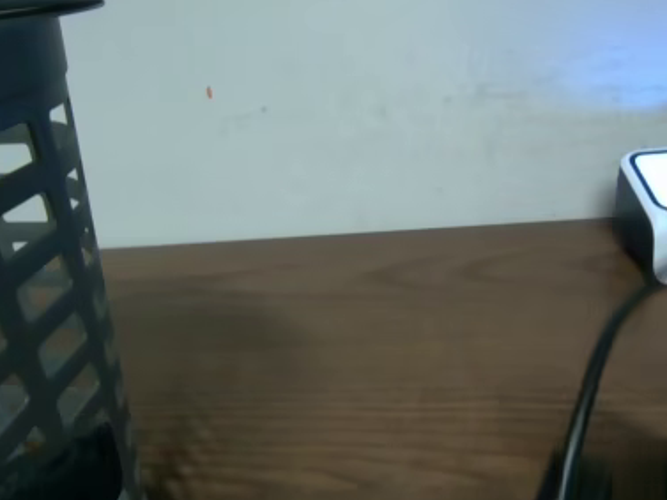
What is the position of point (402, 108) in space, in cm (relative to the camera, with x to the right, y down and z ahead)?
(6.9, -14.0, 56.7)

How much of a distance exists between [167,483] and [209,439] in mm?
38

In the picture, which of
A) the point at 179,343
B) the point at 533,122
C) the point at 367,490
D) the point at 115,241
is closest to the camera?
the point at 367,490

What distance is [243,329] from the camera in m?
0.490

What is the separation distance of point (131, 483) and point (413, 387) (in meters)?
0.198

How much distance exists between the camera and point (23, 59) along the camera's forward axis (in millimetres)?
177

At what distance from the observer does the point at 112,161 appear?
2.047 ft

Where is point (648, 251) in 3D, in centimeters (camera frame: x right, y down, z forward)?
(27.1, 0.1, 46.9)

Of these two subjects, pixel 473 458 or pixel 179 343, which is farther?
pixel 179 343

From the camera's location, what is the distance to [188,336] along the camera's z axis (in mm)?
492

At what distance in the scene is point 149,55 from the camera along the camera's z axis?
1.874 feet

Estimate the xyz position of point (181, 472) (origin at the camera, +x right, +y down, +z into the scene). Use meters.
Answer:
(-0.092, 0.137, 0.361)

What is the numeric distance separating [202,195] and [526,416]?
411 millimetres

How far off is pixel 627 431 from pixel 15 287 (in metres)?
0.334

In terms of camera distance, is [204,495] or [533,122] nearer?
[204,495]

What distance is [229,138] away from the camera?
59.9 centimetres

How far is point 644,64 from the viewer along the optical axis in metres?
0.523

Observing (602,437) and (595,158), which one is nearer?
(602,437)

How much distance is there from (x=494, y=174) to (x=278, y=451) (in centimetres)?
36.3

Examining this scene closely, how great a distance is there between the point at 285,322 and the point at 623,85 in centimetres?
39.3

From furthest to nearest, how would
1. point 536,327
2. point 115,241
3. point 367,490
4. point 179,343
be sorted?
point 115,241 → point 179,343 → point 536,327 → point 367,490

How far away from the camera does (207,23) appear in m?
0.552

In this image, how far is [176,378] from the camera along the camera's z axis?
0.443 m
